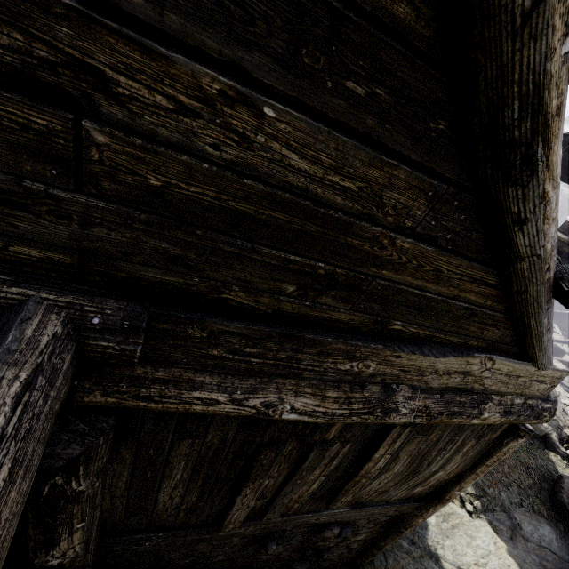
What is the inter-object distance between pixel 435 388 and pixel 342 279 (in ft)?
5.06

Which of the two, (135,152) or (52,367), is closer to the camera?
(135,152)

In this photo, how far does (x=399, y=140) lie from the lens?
115 centimetres

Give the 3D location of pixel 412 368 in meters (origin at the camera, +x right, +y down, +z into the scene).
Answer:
(1.01, 0.66, 2.23)

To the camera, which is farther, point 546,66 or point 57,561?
point 57,561

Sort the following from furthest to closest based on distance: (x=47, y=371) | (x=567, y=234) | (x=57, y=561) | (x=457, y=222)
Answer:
(x=567, y=234)
(x=57, y=561)
(x=457, y=222)
(x=47, y=371)

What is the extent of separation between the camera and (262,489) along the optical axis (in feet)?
9.78

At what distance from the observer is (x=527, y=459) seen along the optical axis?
10266mm

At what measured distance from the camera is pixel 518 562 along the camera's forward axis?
728cm

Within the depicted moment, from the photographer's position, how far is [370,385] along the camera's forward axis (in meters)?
2.23

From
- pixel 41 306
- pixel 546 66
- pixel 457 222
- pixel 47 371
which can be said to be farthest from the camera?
pixel 457 222

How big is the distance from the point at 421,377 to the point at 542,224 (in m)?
1.40

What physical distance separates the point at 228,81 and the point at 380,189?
754mm

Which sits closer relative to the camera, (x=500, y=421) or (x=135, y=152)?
(x=135, y=152)

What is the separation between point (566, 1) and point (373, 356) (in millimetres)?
1855

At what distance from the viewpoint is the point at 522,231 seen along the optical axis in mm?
1448

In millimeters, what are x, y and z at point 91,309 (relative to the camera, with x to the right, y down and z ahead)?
(-962, 126, 1415)

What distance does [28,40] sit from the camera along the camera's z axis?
2.68ft

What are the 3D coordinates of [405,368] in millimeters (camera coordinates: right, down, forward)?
(946, 655, 2217)

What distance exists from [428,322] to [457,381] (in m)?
0.84

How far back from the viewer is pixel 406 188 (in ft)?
4.28

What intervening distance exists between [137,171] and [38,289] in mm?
785

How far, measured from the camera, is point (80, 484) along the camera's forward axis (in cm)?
183
